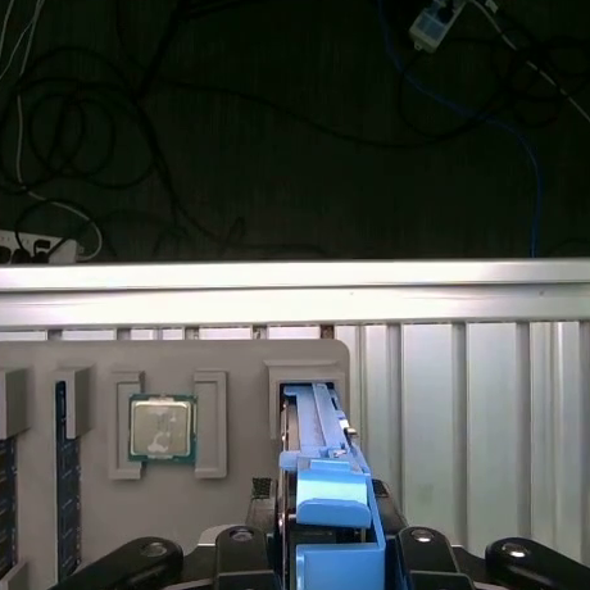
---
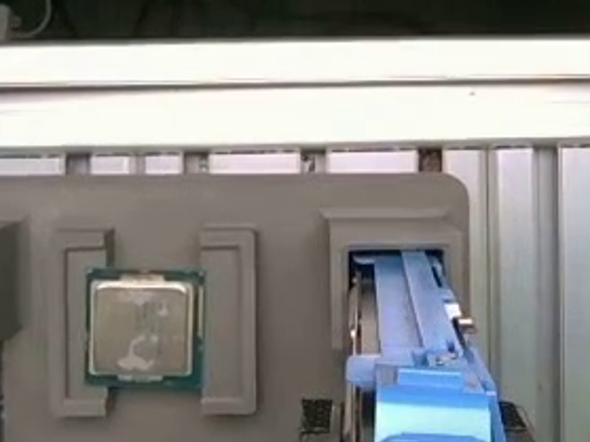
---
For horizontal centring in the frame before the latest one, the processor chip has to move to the right.
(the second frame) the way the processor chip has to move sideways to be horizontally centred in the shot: right.
